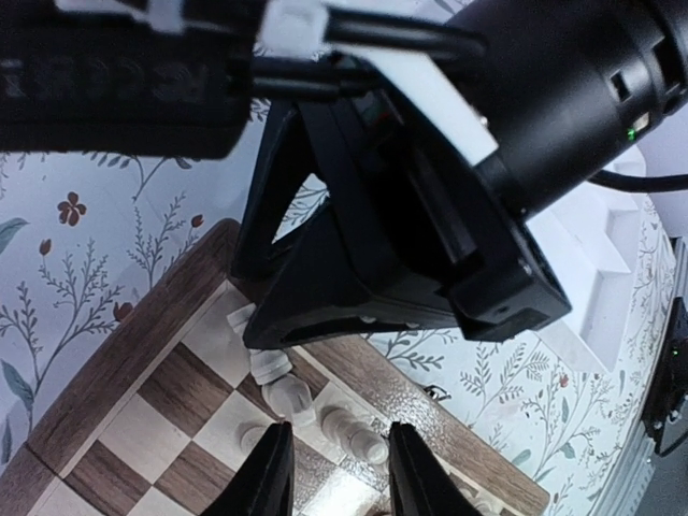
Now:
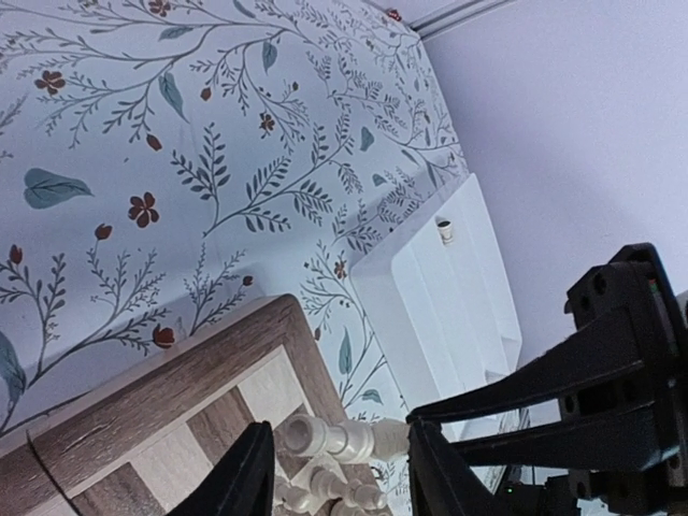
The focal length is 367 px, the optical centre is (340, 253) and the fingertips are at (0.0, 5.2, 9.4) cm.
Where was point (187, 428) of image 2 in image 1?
[140, 397]
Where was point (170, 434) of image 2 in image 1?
[126, 407]
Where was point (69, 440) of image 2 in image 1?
[46, 431]
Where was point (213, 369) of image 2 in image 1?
[148, 332]
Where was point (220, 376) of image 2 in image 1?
[159, 337]
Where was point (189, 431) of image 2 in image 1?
[143, 400]
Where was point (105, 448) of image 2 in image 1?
[75, 430]
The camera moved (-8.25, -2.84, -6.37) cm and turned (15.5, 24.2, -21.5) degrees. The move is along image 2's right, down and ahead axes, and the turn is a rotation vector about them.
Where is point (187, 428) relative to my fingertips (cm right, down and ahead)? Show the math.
Same point in image 1: (140, 397)
Lens distortion: too large to triangulate
Depth ≈ 12.8 cm
Right of the camera ≈ -6.2 cm
Down from the camera ≈ 7.1 cm
Offset = (right, down, depth) - fingertips = (-6.2, 7.1, 12.8) - (0.0, 5.2, 9.4) = (-6.2, 1.9, 3.4) cm
Between the fingers? no
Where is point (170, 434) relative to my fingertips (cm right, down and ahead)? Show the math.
Same point in image 1: (126, 407)
Lens distortion: too large to triangulate
Depth ≈ 12.1 cm
Right of the camera ≈ -6.7 cm
Down from the camera ≈ 7.1 cm
Offset = (right, down, depth) - fingertips = (-6.7, 7.1, 12.1) - (0.0, 5.2, 9.4) = (-6.7, 1.9, 2.7) cm
Between the fingers? no
